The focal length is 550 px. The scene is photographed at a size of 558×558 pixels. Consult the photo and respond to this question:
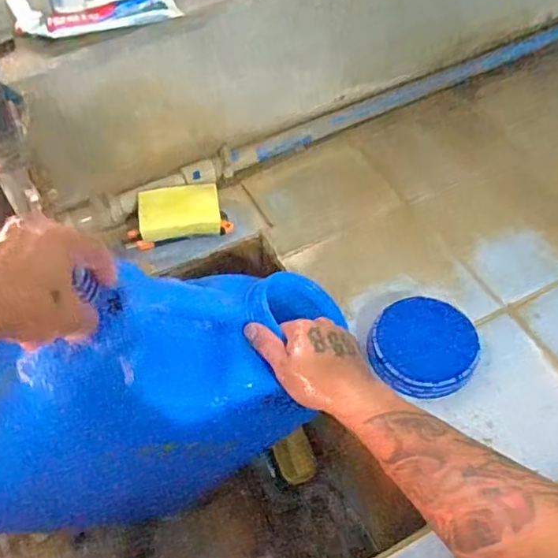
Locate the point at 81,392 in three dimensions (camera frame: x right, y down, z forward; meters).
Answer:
(-0.301, 0.175, 0.803)

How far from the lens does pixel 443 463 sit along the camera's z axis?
40.8 centimetres

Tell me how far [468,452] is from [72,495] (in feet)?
2.037

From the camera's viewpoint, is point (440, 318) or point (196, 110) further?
point (196, 110)

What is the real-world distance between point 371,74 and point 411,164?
149 mm

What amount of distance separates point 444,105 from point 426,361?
0.541 metres

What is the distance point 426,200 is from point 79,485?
25.75 inches

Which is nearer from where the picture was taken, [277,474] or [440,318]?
[440,318]

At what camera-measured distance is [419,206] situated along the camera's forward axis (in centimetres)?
80.2

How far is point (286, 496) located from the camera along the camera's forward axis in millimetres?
820

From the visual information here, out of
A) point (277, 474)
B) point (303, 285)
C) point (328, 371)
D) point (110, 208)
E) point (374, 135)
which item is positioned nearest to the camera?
point (328, 371)

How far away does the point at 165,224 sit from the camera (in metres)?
0.719

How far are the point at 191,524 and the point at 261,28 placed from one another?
68.0 centimetres

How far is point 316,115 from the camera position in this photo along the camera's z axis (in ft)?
2.867

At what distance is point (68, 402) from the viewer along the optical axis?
0.795m

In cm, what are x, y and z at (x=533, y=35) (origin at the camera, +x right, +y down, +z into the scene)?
(43.6, -40.3, 109.7)

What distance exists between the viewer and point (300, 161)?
0.872 meters

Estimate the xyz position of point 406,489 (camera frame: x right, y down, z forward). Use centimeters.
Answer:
(10.2, 17.1, 42.6)

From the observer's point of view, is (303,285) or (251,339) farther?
(303,285)

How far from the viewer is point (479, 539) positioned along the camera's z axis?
35.9 centimetres

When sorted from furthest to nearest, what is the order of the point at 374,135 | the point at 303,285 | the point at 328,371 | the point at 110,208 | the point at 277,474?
the point at 374,135 → the point at 277,474 → the point at 110,208 → the point at 303,285 → the point at 328,371

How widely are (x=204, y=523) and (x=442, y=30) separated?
82.9 centimetres

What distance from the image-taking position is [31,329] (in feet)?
1.082
